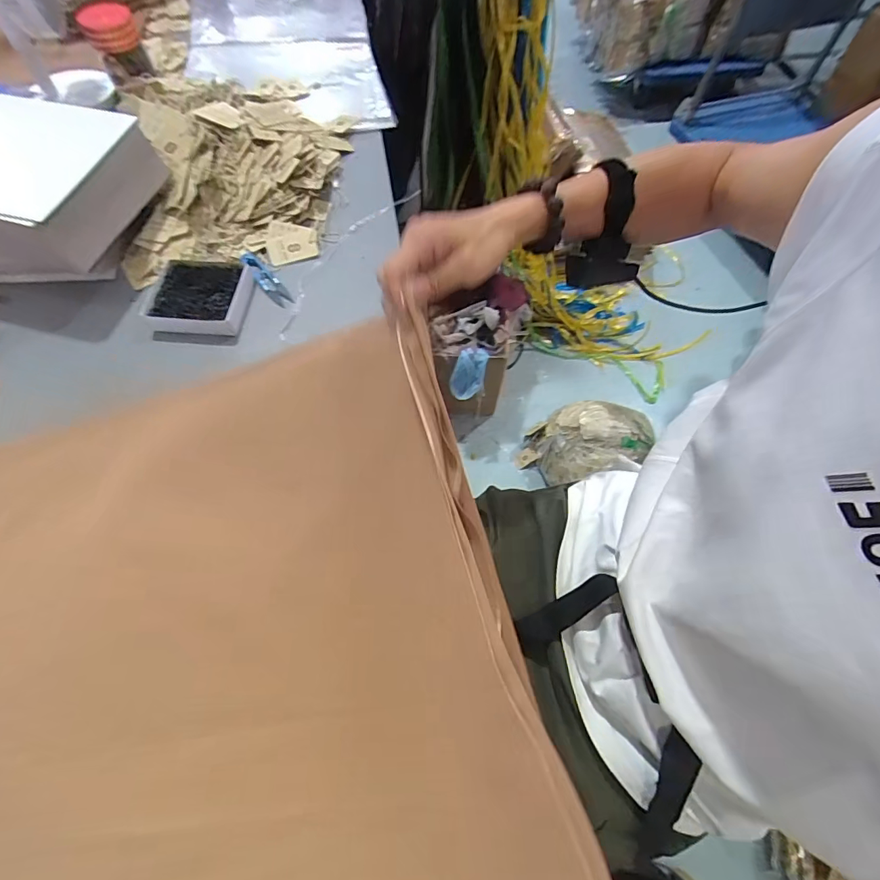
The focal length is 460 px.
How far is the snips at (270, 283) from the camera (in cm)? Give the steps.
Edge pixels: (246, 251), (285, 306)
Physical span ≈ 8.9 cm
Span in pixels = sqrt((285 - 246)^2 + (306 - 251)^2) = 67 px
Distance = focal length * physical span / span in pixels = 460 * 8.9 / 67 = 61.1 cm
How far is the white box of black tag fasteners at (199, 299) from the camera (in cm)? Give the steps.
Edge pixels: (145, 299), (251, 299)
Physical span ≈ 13.2 cm
Span in pixels = 251 - 145 = 106 px
Distance = focal length * physical span / span in pixels = 460 * 13.2 / 106 = 57.3 cm
